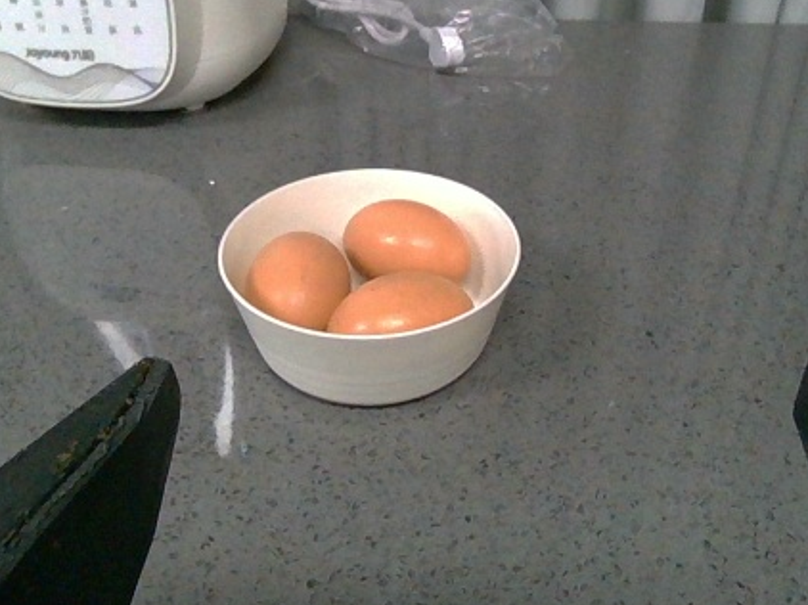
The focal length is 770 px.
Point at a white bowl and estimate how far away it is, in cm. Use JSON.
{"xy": [399, 366], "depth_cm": 27.0}
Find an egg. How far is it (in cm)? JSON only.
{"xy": [297, 284], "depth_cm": 29.2}
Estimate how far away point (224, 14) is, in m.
0.486
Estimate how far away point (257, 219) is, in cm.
32.3
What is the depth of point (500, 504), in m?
0.254
